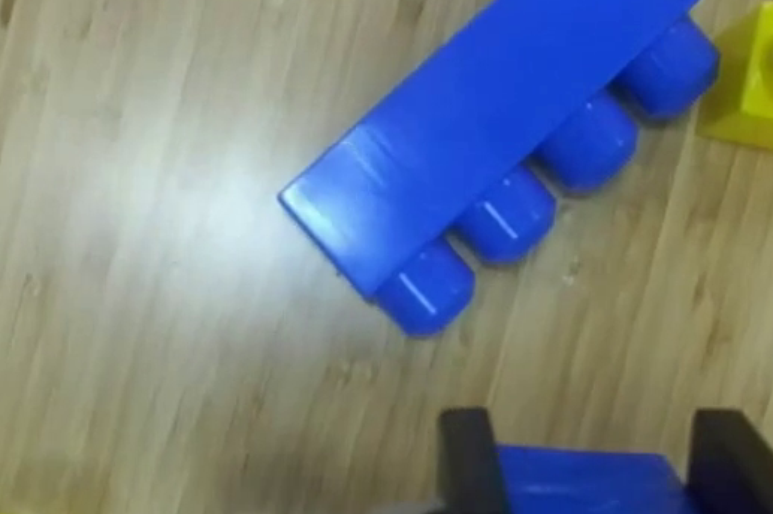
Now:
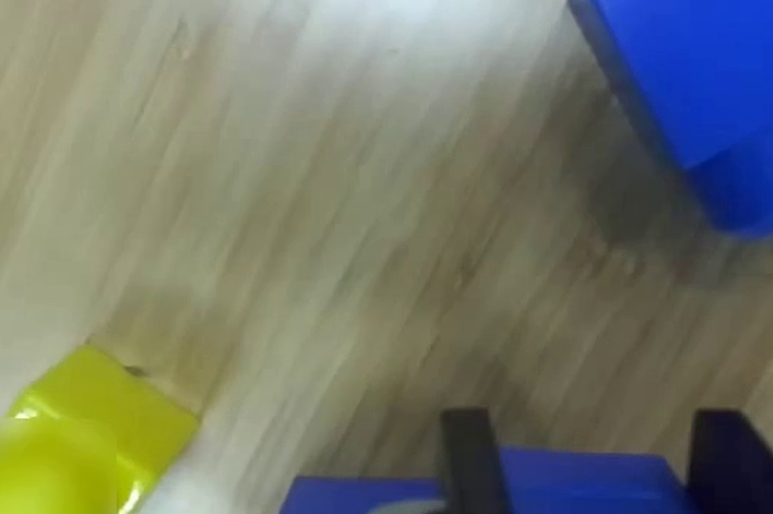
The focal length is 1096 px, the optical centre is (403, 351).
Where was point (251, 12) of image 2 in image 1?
[75, 258]
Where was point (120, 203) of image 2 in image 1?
[5, 406]
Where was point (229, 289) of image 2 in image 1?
[93, 449]
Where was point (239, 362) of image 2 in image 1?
[110, 501]
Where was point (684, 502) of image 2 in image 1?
on the gripper
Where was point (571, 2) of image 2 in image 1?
[283, 211]
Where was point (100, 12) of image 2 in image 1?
out of view
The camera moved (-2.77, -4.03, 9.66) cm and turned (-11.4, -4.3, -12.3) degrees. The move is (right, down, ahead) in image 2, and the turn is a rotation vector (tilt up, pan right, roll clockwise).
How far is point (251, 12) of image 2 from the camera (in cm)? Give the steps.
Match in image 1: (75, 258)
Lens distortion: small
Without the rotation = (75, 258) rotated by (11.4, 4.3, 12.3) degrees = (202, -25)
Parallax in x = 202 - 251 = -49 px
Pixels from centre = 202 - 403 = -201 px
Depth = (focal length * move right - pixels from centre * move ahead) / parallax = (1096 * (-2.77) - (-201) * 9.66) / (-49) = (-3035.92 - (-1941.66)) / (-49) = -1094.26 / (-49) = 22.3 cm
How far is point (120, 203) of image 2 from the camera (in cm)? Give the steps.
Match in image 1: (5, 406)
Lens distortion: small
Without the rotation = (5, 406) rotated by (11.4, 4.3, 12.3) degrees = (110, 112)
Parallax in y = 112 - 203 = -91 px
Pixels from centre = 112 - 351 = -239 px
Depth = (focal length * move down - pixels from centre * move ahead) / parallax = (1096 * (-4.03) - (-239) * 9.66) / (-91) = (-4416.88 - (-2308.74)) / (-91) = -2108.14 / (-91) = 23.2 cm
